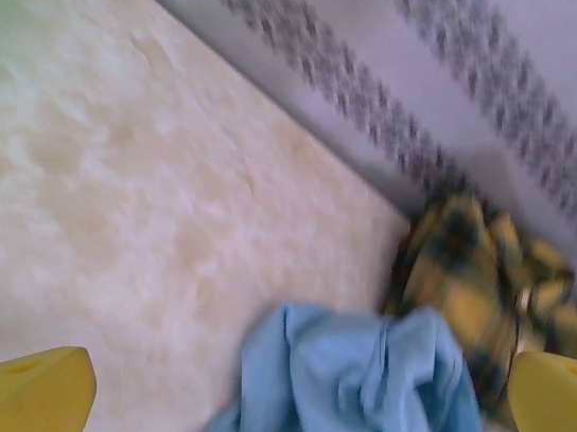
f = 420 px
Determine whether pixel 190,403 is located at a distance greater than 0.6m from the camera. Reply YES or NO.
NO.
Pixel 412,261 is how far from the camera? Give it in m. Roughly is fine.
Maybe 0.51m.
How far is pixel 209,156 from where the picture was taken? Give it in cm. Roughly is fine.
I'd estimate 42cm.
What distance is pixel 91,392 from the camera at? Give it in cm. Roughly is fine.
Somewhere near 10cm.
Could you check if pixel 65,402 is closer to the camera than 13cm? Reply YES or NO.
YES.
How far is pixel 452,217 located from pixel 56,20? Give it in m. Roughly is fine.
It's about 0.46m.
